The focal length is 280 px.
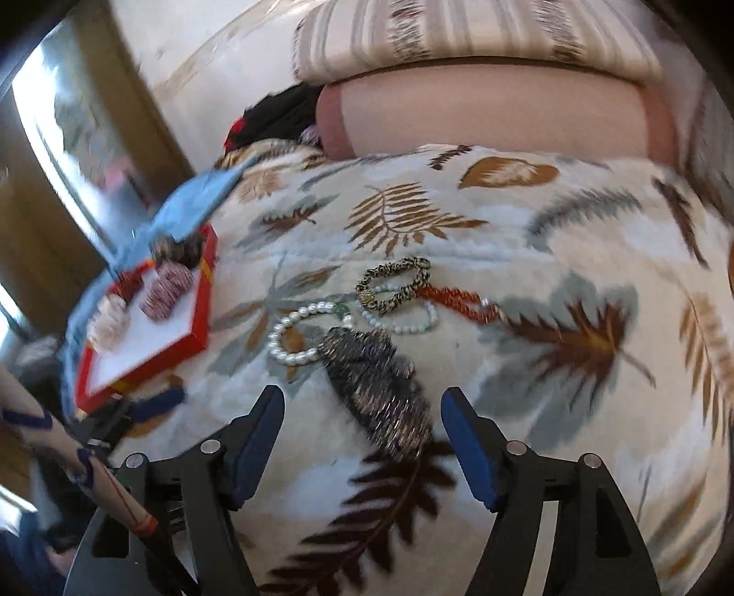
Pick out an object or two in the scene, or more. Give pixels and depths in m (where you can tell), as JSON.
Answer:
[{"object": "dark beaded hair comb", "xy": [376, 390], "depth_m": 0.144}, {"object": "white pearl bracelet", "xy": [298, 332]}]

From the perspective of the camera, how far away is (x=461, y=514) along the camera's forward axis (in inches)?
4.58

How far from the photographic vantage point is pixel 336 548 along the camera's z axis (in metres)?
0.12

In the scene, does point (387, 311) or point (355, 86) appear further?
point (355, 86)

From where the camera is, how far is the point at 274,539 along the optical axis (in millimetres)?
126

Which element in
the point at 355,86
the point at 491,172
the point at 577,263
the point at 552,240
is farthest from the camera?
the point at 355,86

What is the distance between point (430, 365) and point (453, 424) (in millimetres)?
91

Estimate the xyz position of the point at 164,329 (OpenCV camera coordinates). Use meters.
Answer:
(-0.252, 0.017, 0.296)

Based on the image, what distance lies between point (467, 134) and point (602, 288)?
400 mm

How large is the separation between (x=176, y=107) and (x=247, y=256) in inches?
49.13

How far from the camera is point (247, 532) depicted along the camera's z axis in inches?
5.17

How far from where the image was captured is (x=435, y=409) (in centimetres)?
16.4

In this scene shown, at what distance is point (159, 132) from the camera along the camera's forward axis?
0.82m

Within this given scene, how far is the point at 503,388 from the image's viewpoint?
15.7 centimetres

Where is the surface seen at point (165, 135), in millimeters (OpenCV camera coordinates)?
(-901, -829, 846)

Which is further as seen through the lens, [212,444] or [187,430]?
[187,430]

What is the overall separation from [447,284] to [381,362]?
0.357 feet

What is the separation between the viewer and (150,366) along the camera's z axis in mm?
240
